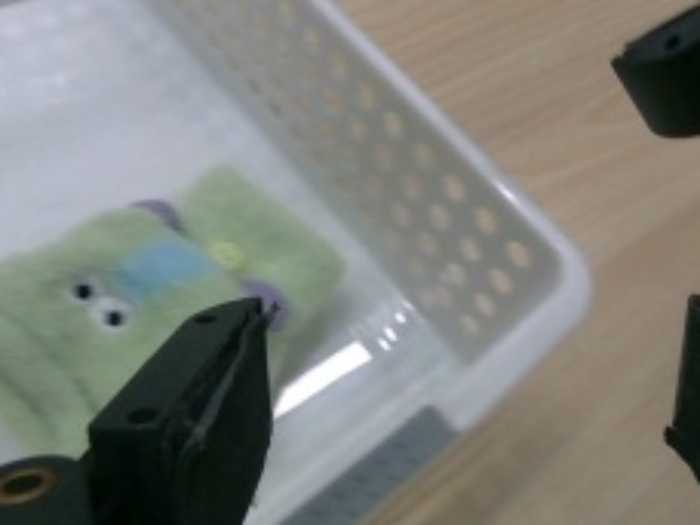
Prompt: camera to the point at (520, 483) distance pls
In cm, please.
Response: 23.3 centimetres

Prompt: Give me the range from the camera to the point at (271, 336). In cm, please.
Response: 21.9 centimetres

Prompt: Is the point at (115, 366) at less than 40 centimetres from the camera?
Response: yes

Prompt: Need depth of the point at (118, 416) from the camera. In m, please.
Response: 0.071 metres

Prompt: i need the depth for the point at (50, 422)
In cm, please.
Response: 18.7 centimetres

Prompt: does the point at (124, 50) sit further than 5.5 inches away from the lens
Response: yes

